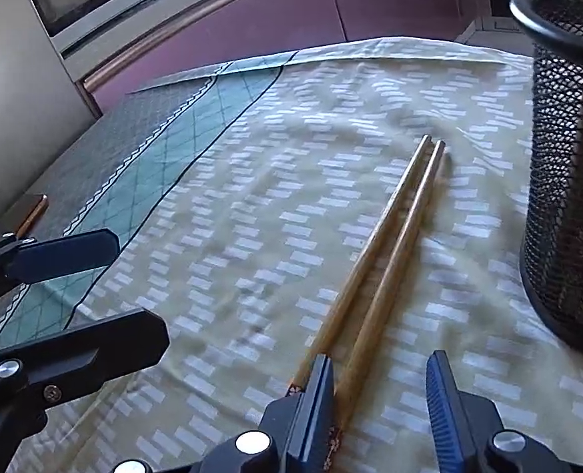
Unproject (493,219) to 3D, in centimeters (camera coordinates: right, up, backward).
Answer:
(8.1, 0.8, -15.2)

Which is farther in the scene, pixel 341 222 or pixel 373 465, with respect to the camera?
pixel 341 222

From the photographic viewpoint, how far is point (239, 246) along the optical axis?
19.8 centimetres

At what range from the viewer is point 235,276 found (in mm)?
186

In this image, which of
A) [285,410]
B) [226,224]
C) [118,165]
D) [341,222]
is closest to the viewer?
[285,410]

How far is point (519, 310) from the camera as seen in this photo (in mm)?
122

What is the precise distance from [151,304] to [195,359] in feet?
0.157

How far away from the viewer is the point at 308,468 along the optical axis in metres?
0.073

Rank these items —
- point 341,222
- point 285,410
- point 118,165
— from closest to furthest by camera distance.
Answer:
point 285,410, point 341,222, point 118,165

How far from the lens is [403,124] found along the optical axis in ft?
0.719

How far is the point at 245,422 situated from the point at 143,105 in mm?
390

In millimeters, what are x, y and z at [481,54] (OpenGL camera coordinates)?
(126, 132, -246)

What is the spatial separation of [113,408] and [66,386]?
0.263 ft

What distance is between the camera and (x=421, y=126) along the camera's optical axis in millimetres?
211

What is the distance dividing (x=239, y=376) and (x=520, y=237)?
0.121 meters

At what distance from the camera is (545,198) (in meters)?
0.097

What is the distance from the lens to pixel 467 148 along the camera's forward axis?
0.611ft

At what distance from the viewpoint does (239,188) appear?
0.234 m

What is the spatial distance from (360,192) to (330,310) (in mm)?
70

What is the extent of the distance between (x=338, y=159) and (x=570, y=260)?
0.145 metres

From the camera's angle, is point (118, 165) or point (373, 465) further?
point (118, 165)

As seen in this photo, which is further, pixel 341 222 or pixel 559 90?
pixel 341 222

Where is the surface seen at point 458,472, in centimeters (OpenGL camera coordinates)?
(3.1, -4.6, -6.5)
